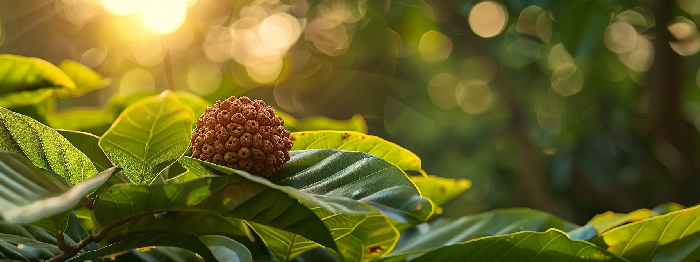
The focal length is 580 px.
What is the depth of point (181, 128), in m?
0.238
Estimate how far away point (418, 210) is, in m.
0.221
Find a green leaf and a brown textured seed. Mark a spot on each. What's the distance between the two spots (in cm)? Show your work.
Green leaf: at (211, 202), depth ≈ 23.5 cm
Brown textured seed: at (241, 136), depth ≈ 27.3 cm
Offset across the image ≈ 2.7 cm
Depth offset = 27.3 - 23.5 = 3.8 cm
Total distance = sqrt(offset across the image^2 + depth offset^2) = sqrt(2.7^2 + 3.8^2) = 4.7 cm
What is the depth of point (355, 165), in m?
0.250
